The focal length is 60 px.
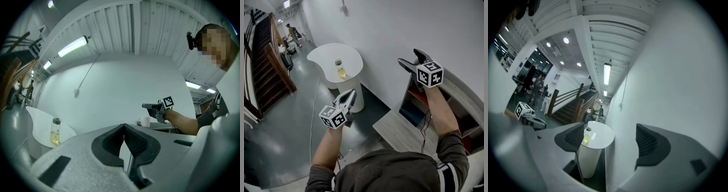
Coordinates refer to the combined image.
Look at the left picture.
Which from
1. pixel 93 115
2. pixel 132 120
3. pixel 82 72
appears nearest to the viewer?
pixel 132 120

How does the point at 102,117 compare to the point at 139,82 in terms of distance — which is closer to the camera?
the point at 102,117

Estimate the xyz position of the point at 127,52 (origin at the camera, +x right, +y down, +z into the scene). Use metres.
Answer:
(0.160, -1.070, 1.226)

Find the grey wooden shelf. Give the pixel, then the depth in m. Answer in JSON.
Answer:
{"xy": [161, 126], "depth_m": 0.430}

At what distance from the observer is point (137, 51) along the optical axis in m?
1.063

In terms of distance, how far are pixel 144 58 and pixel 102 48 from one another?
111.9 cm

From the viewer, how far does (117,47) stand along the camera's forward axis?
3.949ft

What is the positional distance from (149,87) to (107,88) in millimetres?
612

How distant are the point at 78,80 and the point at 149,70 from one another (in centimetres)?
141.2

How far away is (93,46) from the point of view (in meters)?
1.160

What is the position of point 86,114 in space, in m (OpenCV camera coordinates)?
(-0.471, 0.256, 0.685)

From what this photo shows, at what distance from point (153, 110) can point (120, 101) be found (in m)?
0.434

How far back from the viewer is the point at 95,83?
89.2cm

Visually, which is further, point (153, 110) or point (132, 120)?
point (132, 120)

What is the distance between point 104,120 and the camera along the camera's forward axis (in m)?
0.627

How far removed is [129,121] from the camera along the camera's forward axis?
597 mm

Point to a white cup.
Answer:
(144, 122)

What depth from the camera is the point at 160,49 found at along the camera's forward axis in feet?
3.242

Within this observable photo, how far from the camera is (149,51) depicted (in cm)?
114.3
